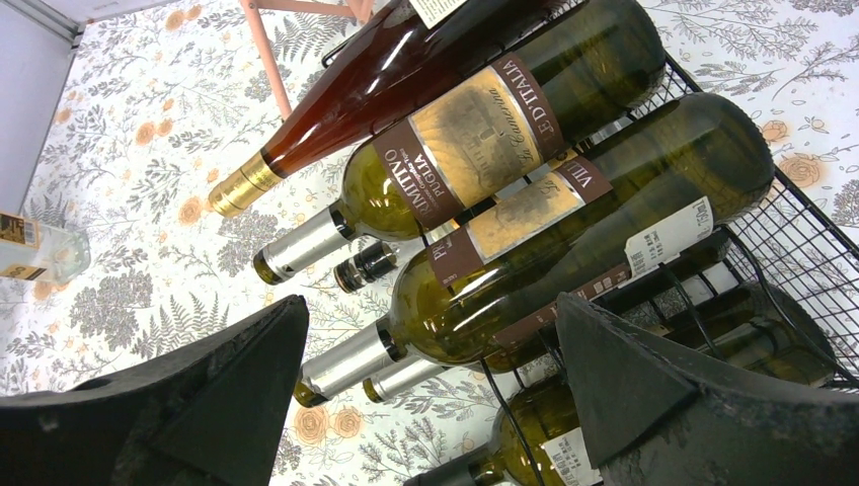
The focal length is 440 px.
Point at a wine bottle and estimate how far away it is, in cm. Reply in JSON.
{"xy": [559, 86], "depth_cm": 25.1}
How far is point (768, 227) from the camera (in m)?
0.342
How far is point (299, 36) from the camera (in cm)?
58.7
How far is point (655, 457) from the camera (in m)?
0.083
